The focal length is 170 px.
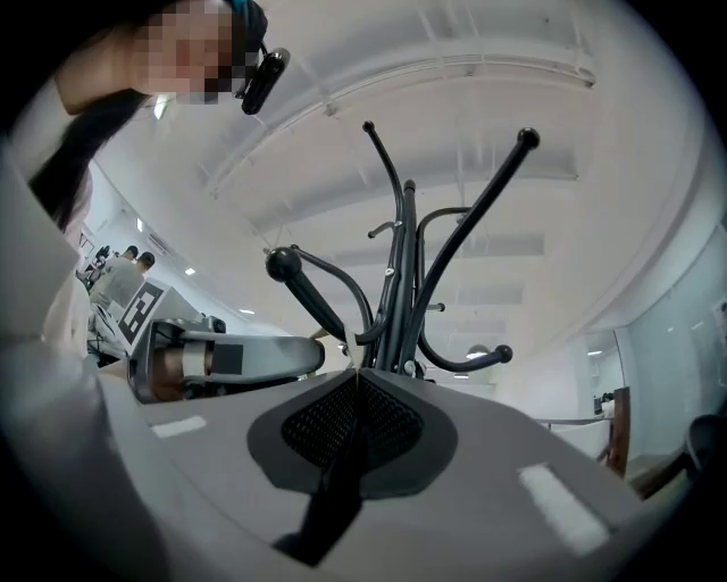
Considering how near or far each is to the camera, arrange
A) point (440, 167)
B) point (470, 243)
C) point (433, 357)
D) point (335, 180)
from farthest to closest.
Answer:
point (470, 243)
point (335, 180)
point (440, 167)
point (433, 357)

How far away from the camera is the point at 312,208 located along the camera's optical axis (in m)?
2.634

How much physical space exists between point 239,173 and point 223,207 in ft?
3.471

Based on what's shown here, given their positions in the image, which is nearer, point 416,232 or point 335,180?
point 416,232

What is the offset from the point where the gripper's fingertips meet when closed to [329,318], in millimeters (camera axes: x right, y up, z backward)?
(-16, 31, -16)

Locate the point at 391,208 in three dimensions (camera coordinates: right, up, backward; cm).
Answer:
(44.1, 117.3, -238.6)

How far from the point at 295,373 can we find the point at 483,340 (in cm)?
519.0

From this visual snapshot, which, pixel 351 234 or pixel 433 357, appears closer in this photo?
pixel 433 357

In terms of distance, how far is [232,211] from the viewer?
2.817 metres

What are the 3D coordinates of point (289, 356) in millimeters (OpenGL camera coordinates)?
(-50, -48, -110)

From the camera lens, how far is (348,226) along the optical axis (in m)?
2.836

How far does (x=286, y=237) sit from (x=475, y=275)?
148.69 inches

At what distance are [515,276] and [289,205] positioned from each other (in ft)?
14.405

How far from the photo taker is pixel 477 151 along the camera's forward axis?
1.432 metres

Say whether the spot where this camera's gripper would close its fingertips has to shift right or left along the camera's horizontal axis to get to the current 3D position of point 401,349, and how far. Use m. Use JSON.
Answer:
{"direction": "right", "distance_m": 0.043}

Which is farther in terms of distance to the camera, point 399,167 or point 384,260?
point 384,260

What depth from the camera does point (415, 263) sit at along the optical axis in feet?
0.721

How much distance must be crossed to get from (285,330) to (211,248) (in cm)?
270.9

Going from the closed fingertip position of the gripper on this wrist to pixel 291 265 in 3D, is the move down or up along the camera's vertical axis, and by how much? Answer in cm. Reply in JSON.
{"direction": "up", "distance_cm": 6.6}

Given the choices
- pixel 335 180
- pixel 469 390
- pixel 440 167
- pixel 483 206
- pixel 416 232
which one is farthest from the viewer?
pixel 469 390

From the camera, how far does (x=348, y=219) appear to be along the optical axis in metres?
2.706

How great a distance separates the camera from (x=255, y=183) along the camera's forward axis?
2290 millimetres

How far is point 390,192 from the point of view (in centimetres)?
217.8

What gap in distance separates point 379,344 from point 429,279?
0.079 meters

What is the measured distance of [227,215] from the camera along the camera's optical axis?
2.837 metres

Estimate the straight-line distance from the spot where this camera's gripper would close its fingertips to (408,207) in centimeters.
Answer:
27.0

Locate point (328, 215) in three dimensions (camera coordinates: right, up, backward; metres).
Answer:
(-0.537, 1.203, -2.696)
